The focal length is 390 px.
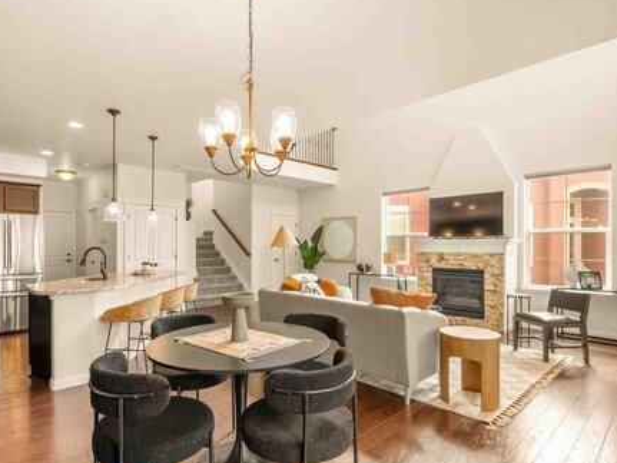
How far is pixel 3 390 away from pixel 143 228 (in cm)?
359

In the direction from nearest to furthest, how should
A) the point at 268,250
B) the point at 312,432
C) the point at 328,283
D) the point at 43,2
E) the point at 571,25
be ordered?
the point at 312,432
the point at 43,2
the point at 571,25
the point at 328,283
the point at 268,250

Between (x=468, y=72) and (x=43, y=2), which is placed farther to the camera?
(x=468, y=72)

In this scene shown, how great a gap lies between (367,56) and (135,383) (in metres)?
2.67

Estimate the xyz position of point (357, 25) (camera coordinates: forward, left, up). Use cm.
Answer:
(256, -30, 132)

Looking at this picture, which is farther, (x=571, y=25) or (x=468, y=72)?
(x=468, y=72)

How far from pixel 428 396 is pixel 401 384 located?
27 centimetres

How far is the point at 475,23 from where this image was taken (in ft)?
8.53

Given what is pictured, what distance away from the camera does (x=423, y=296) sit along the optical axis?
3.84 metres

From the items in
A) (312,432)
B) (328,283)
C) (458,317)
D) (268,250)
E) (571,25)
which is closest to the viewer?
(312,432)

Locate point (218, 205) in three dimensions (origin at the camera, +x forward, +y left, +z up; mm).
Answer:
(9542, 2252, 629)

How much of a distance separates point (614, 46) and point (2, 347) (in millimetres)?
9003

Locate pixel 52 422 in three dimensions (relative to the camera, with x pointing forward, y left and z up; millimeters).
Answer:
(2848, 1971, -1463)

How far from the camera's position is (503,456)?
2563 millimetres

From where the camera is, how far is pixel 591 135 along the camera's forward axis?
225 inches

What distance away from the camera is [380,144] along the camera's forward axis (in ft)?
26.4

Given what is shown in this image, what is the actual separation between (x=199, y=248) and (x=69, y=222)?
285 cm

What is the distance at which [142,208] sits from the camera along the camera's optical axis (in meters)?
6.67

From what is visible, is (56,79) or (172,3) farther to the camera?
(56,79)

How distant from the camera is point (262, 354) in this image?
6.61ft

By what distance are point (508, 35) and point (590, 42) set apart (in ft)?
1.91

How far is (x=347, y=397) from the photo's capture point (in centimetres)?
179

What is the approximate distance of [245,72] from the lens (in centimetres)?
319
